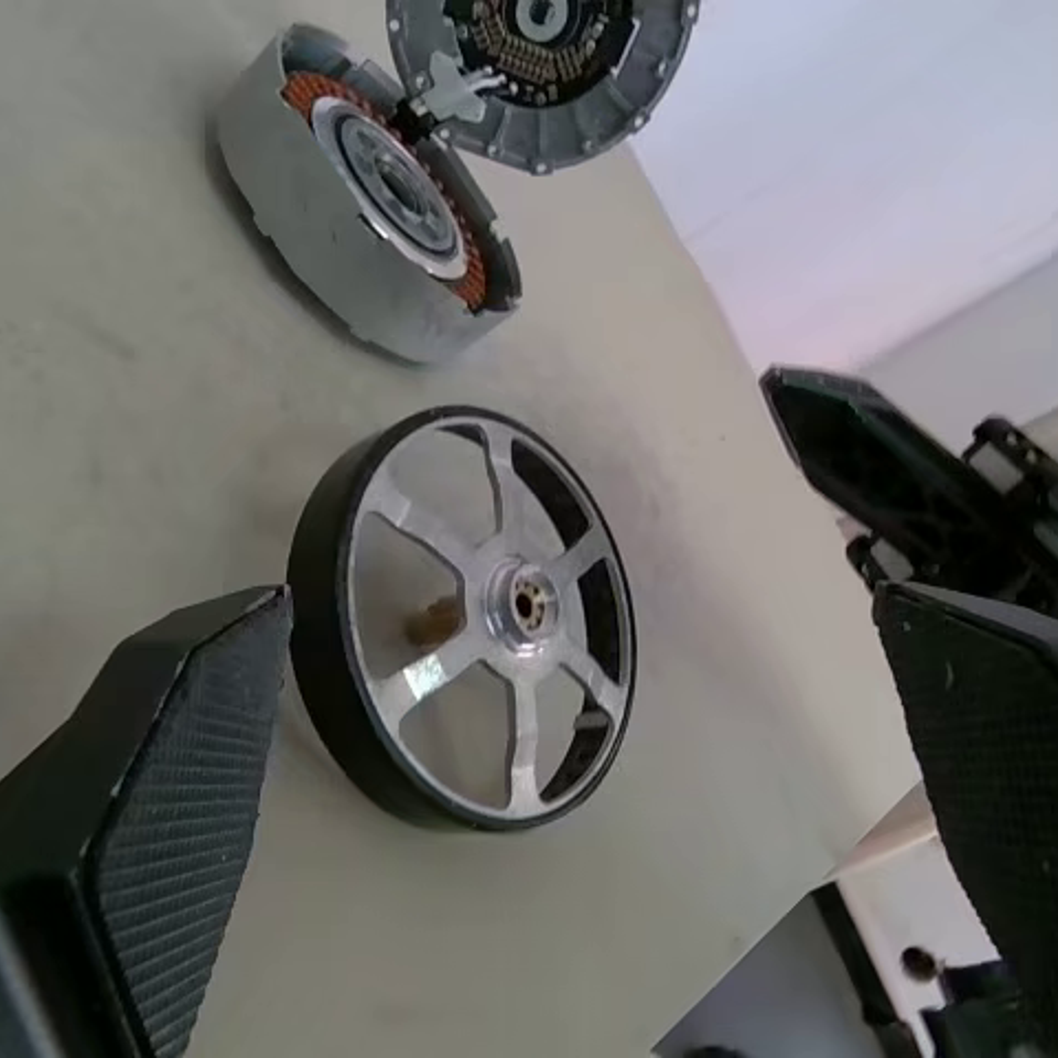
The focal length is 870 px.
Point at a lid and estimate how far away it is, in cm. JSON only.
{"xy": [578, 71], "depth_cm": 26.0}
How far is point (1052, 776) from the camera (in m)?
0.069
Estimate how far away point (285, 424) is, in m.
0.187
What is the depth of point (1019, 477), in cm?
22.3
